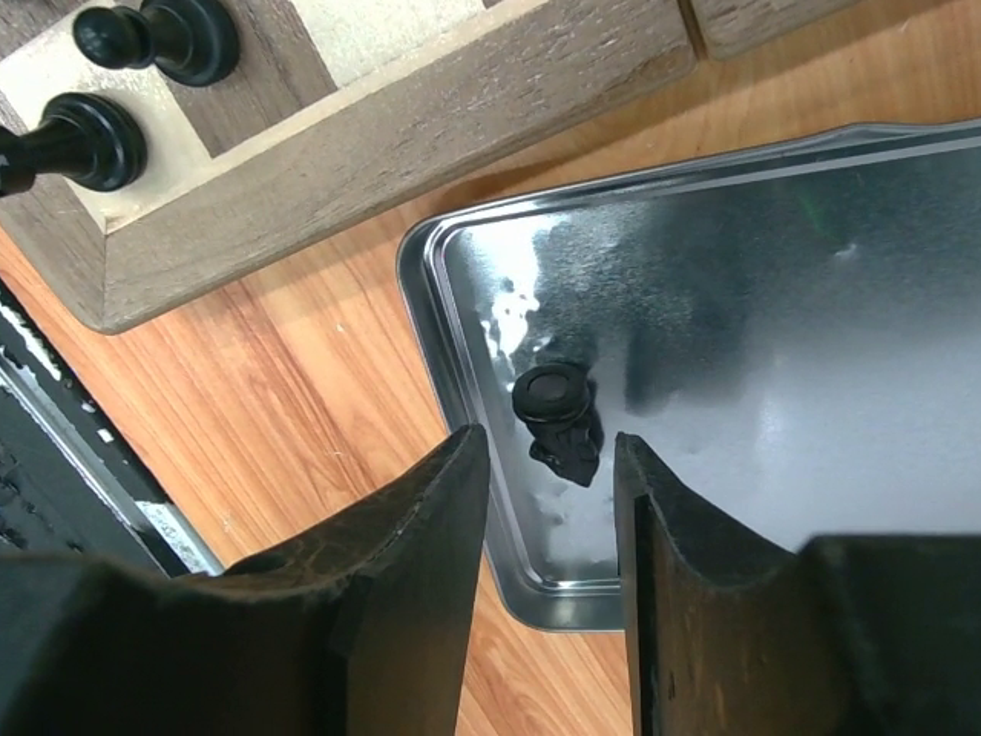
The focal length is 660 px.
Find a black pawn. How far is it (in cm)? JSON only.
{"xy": [177, 34], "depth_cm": 10.5}
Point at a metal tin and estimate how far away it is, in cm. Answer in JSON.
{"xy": [889, 315], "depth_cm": 14.1}
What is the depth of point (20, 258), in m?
0.169
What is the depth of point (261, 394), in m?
0.179
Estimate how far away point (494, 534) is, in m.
0.181
